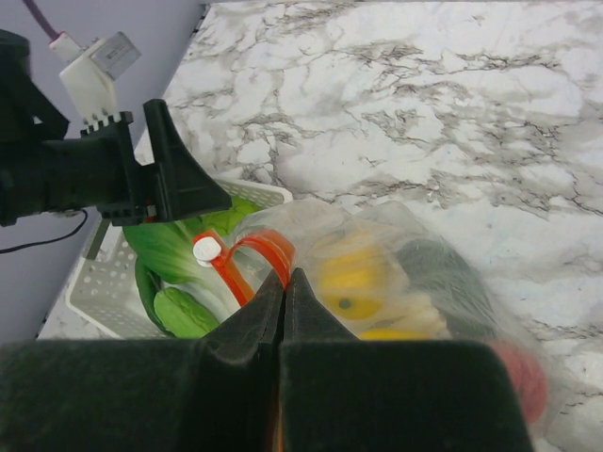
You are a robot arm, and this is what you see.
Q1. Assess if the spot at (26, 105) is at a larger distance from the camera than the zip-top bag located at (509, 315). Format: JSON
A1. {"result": false}

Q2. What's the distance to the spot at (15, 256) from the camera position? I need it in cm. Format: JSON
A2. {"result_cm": 61.0}

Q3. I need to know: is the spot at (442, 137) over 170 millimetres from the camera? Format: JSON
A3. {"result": true}

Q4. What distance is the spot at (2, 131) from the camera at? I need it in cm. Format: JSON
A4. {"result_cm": 22.7}

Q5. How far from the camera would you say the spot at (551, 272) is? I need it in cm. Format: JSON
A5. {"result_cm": 31.3}

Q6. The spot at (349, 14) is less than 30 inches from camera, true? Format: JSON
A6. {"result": true}

